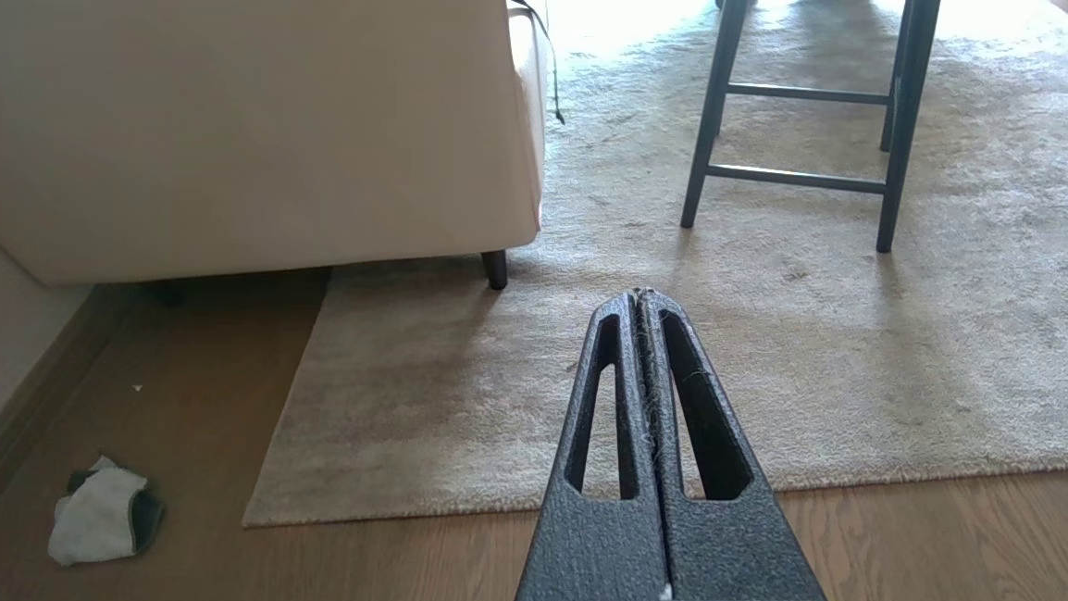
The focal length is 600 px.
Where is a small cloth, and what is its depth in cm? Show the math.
Location: (107, 515)
Endpoints: (61, 499), (148, 544)
Size in pixels = sqrt((148 - 61)^2 + (544 - 499)^2) = 98 px
Physical size ≈ 13.5 cm
Distance from the camera = focal length * physical size / size in pixels = 600 * 13.5 / 98 = 82.7 cm
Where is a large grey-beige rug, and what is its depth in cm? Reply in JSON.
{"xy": [967, 355], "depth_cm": 93.0}
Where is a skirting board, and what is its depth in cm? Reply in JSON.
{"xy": [42, 394], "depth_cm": 97.7}
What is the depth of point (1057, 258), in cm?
105.8
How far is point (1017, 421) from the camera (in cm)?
85.0
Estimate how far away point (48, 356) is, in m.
0.995
